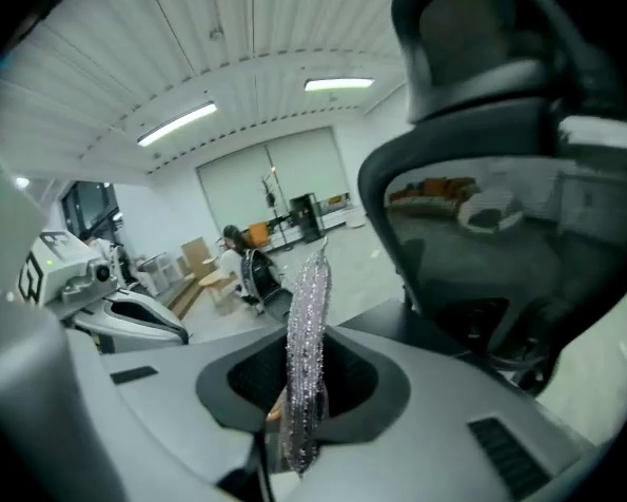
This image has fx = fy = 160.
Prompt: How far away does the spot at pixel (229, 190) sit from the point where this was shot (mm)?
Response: About 3336 millimeters from the camera.

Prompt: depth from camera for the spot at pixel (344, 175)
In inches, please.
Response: Depth: 154.8 inches.

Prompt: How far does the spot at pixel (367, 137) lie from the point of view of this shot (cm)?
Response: Roughly 358.5 centimeters.

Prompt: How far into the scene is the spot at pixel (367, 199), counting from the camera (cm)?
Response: 20.8 centimeters or so.

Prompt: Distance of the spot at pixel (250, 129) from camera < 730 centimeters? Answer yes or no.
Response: yes

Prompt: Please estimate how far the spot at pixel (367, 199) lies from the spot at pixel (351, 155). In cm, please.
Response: About 427.2 centimeters.

